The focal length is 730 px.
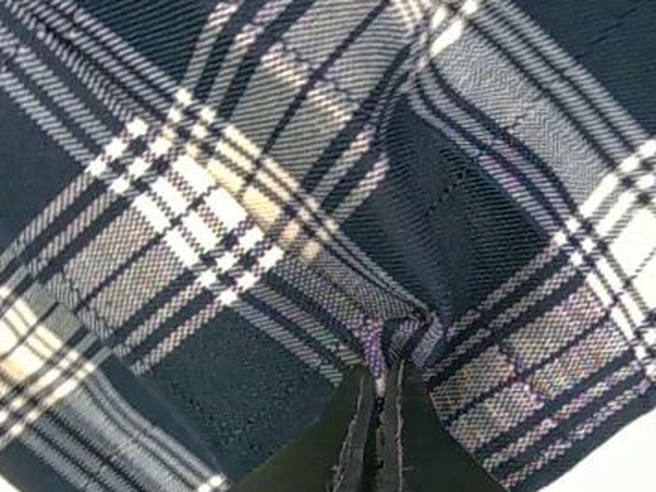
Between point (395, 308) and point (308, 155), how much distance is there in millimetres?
42

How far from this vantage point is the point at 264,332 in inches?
7.30

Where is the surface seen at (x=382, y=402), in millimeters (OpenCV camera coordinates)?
(9, 26, 121)

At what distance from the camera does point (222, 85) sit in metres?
0.167

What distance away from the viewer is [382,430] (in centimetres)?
10.8

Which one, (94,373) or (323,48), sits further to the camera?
(94,373)

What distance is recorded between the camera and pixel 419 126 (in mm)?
166

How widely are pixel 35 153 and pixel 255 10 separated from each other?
6.2 cm

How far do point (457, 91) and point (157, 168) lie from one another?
0.072 metres

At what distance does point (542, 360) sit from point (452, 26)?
82mm

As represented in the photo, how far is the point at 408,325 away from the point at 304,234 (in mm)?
33

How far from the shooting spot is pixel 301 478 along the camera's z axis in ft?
0.285

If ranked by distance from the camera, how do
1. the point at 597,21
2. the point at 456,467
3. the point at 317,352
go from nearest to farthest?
the point at 456,467 → the point at 597,21 → the point at 317,352

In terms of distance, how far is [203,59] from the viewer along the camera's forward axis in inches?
6.50

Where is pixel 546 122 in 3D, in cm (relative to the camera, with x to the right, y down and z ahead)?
(4.8, -2.7, 15.8)

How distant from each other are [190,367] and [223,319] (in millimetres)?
16

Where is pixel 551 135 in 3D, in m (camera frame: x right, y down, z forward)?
(0.050, -0.025, 0.159)

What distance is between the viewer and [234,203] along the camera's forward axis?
0.584 feet

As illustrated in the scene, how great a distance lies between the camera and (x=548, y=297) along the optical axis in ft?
0.562

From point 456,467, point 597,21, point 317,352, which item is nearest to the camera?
point 456,467

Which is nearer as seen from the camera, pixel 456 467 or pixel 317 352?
pixel 456 467

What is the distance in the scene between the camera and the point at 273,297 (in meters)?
0.183
